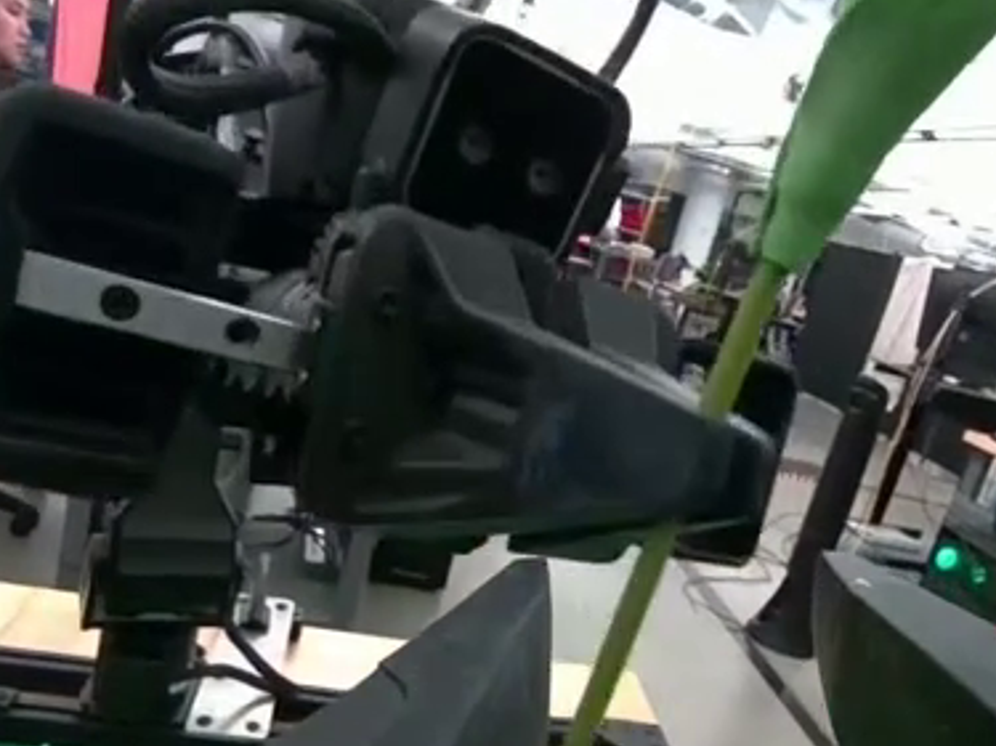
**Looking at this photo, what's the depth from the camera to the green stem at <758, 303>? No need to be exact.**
The green stem at <758, 303> sits about 12 cm away.

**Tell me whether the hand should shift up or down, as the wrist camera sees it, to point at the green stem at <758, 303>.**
That's a move up.

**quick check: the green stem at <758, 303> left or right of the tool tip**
Pretty sure it's right.

